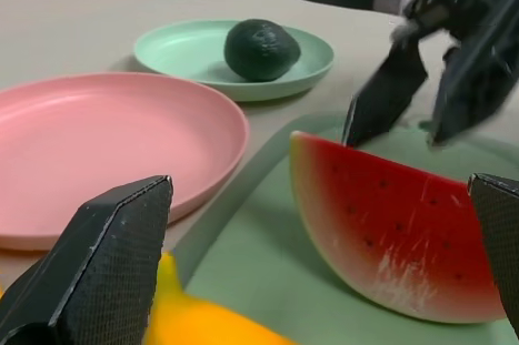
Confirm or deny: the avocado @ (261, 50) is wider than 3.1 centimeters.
Yes.
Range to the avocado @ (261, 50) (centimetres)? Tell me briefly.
I'd estimate 38 centimeters.
